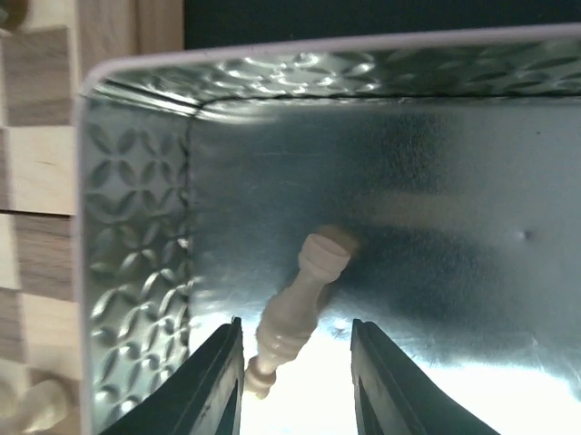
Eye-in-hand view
If I'm looking through this camera, how far away is pixel (311, 26)? In cm, please.
=> 11 cm
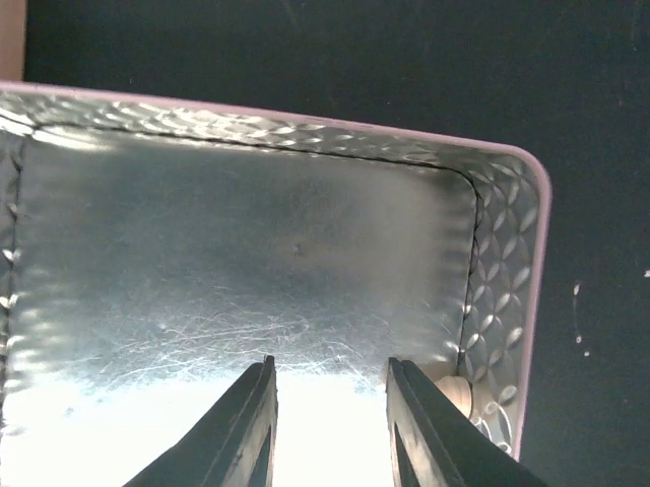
If I'm looking through this camera, how far away is pixel (470, 125)? In cm, please.
=> 15 cm
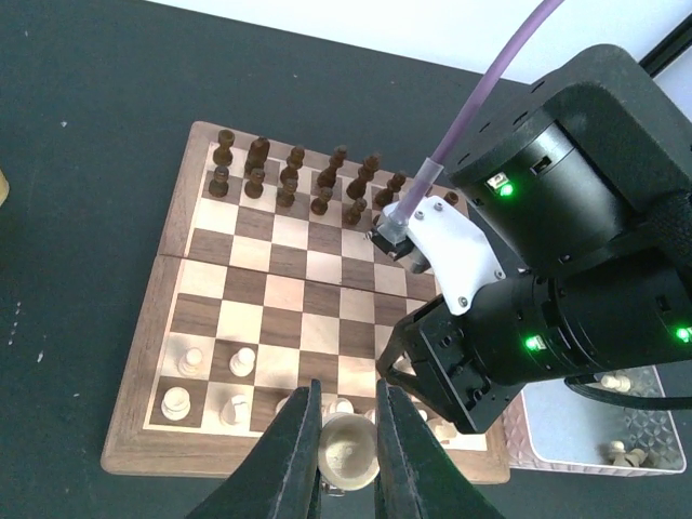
If I'm looking through this camera, how far away is pixel (595, 402)? In cm, please.
=> 42 cm
